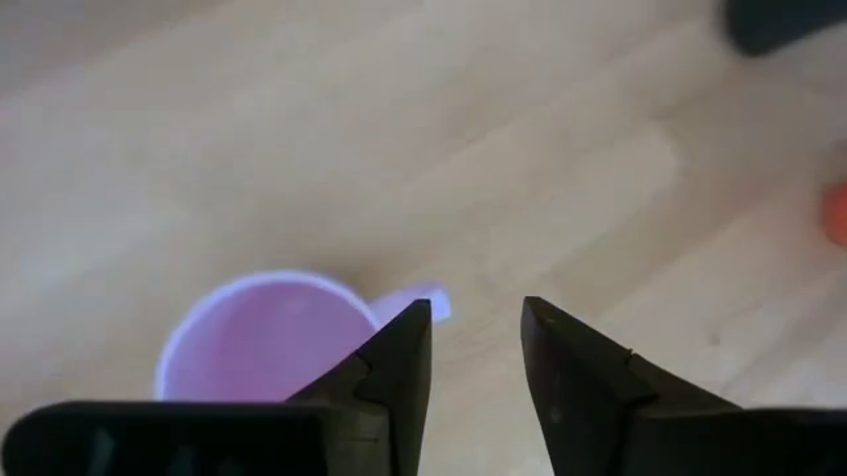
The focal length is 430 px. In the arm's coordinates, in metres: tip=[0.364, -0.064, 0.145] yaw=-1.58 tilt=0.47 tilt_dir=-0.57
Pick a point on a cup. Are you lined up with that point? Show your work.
Cup: at (266, 335)
Where the gripper would land: (376, 286)
Gap right in the image ≈ -0.063 m
Gap up in the image ≈ -0.027 m
Image right, in the arm's axes = (cos(yaw), sin(yaw)) = (cos(-1.58), sin(-1.58)) = (-0.009, -1.000)
Image up, in the arm's axes = (-sin(yaw), cos(yaw)) = (1.000, -0.009)
Move = gap right · image right + gap up · image up = -0.063 · (-0.009, -1.000) + (-0.027) · (1.000, -0.009) = (-0.026, 0.063) m
Goal = tip + move = (0.364, -0.064) + (-0.026, 0.063) = (0.338, -0.001) m
Distance to move = √((-0.026)² + 0.063²) = 0.068 m
Lined up (within 0.02 m)? 0.068 ≥ 0.02, so no
